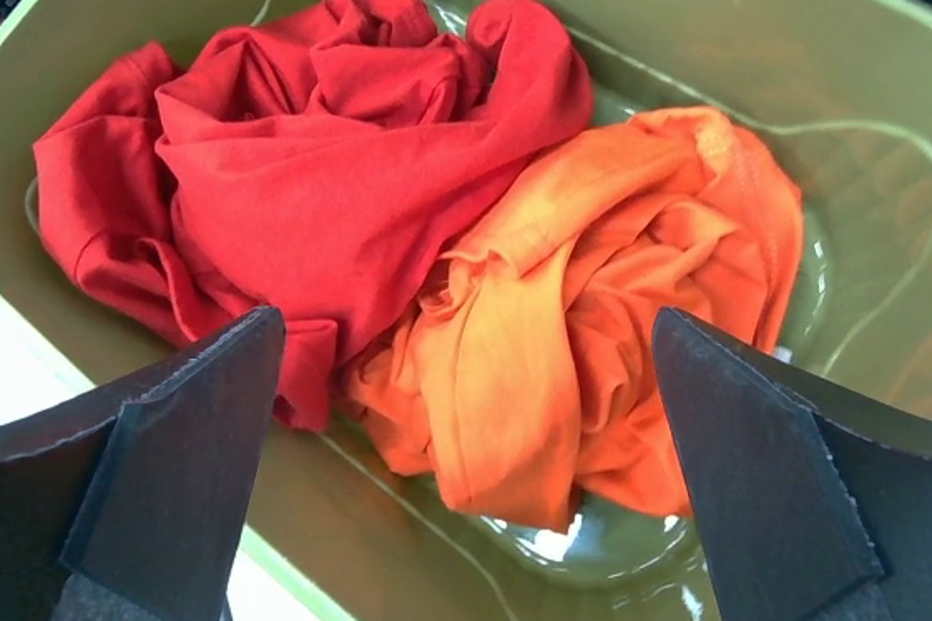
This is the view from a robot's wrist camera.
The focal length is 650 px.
Input: Depth reading at the green bin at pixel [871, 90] in mm?
Output: The green bin lies at roughly 252 mm from the camera.
Input: Give me the fingertip distance to the orange shirt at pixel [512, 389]. (Unit: mm)
Output: The distance from the fingertips to the orange shirt is 106 mm.
Input: How far should the hand move laterally to line up with the green bin in mm?
Output: Centering the tool tip on the green bin calls for a sideways translation of 158 mm to the right.
